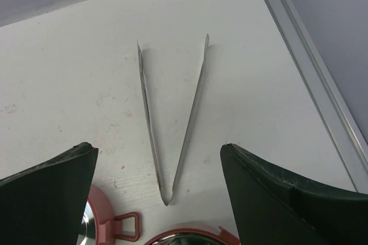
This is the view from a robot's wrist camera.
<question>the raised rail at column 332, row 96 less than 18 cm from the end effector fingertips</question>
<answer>No.</answer>
